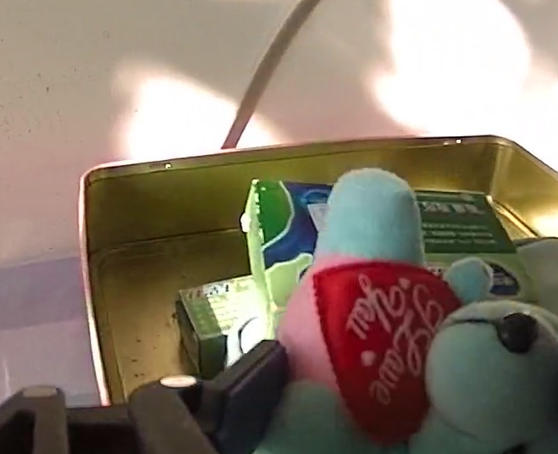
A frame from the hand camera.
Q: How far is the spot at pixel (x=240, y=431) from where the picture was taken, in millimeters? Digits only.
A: 119
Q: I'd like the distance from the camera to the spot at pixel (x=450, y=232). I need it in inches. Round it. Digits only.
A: 12
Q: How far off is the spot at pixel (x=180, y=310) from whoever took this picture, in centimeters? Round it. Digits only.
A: 33
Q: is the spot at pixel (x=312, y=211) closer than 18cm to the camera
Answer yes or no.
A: No.
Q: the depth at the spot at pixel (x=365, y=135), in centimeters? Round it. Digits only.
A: 47
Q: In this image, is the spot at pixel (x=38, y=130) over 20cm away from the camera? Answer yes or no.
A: Yes.
